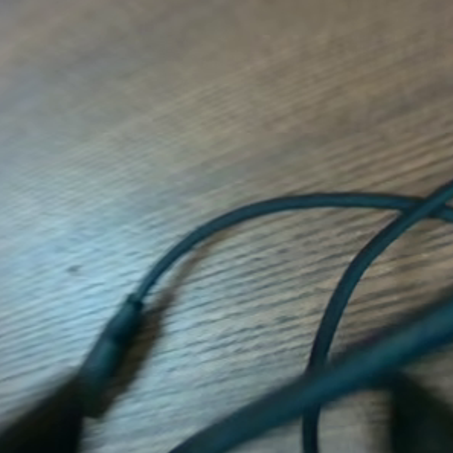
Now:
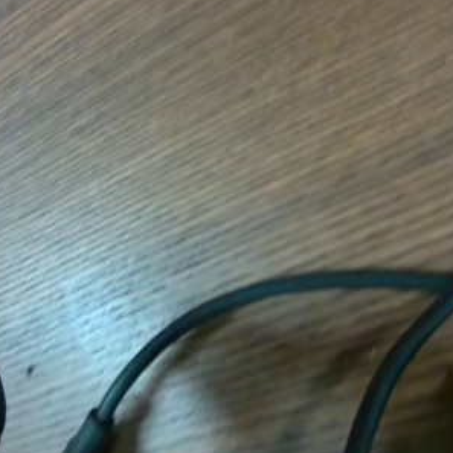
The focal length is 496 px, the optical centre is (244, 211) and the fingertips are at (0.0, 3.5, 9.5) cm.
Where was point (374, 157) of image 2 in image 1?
[364, 108]
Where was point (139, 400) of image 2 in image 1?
[164, 293]
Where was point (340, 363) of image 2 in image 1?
[327, 264]
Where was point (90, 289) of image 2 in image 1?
[128, 205]
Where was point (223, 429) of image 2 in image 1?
[231, 314]
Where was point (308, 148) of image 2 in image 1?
[313, 99]
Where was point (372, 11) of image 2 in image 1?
out of view
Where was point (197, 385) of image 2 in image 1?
[212, 281]
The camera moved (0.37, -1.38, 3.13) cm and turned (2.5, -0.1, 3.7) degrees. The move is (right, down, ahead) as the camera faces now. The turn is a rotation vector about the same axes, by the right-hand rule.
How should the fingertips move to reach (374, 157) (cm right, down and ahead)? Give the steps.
In image 1: (364, 108)
Lens distortion: small
Corrected for the turn = (364, 108) rotated by (-2.5, 0.1, -3.7) degrees = (358, 123)
Parallax in y = 123 - 157 = -34 px
Pixels from centre = 123 - 211 = -88 px
Depth = (focal length × move down - pixels from centre × move ahead) / parallax = (496 × (-1.38) - (-88) × 3.13) / (-34) = (-684.48 - (-275.44)) / (-34) = -409.04 / (-34) = 12.0 cm
Right of the camera = (x - centre x) × depth / focal length = (374 - 244) × 12.0 / 496 = 3.1 cm
Down from the camera = (y - centre y) × depth / focal length = (157 - 211) × 12.0 / 496 = -1.3 cm
From the fingertips = (right, down, depth) - fingertips = (3.1, -1.3, 12.0) - (0.0, 3.5, 9.5) = (3.1, -4.8, 2.5) cm
Between the fingers? no
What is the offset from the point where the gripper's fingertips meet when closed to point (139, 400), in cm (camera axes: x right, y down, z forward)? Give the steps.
In image 1: (164, 293)
Lens distortion: small
Corrected for the turn = (164, 293) rotated by (-2.5, 0.1, -3.7) degrees = (170, 320)
Parallax in y = 320 - 400 = -80 px
Pixels from centre = 320 - 211 = 109 px
Depth = (focal length × move down - pixels from centre × move ahead) / parallax = (496 × (-1.38) - 109 × 3.13) / (-80) = (-684.48 - 341.17) / (-80) = -1025.65 / (-80) = 12.8 cm
Right of the camera = (x - centre x) × depth / focal length = (139 - 244) × 12.8 / 496 = -2.7 cm
Down from the camera = (y - centre y) × depth / focal length = (400 - 211) × 12.8 / 496 = 4.9 cm
From the fingertips = (right, down, depth) - fingertips = (-2.7, 4.9, 12.8) - (0.0, 3.5, 9.5) = (-2.7, 1.4, 3.3) cm
Between the fingers? no
